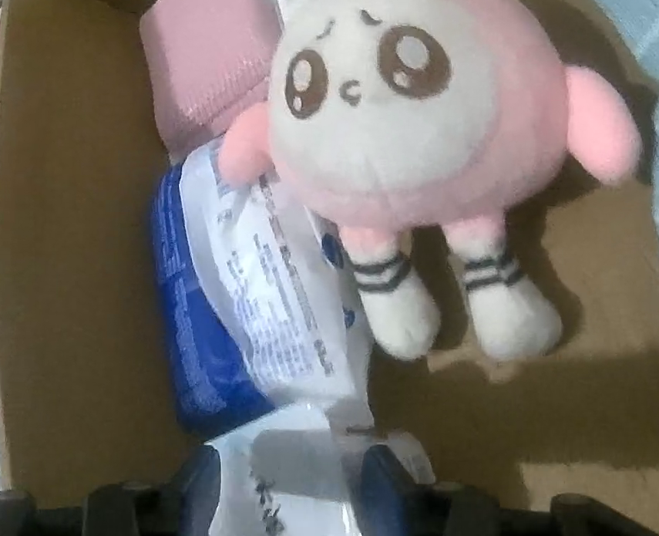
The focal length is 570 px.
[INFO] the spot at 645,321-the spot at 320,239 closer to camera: spot at 645,321
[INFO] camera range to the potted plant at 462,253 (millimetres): potted plant not visible
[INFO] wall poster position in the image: not found
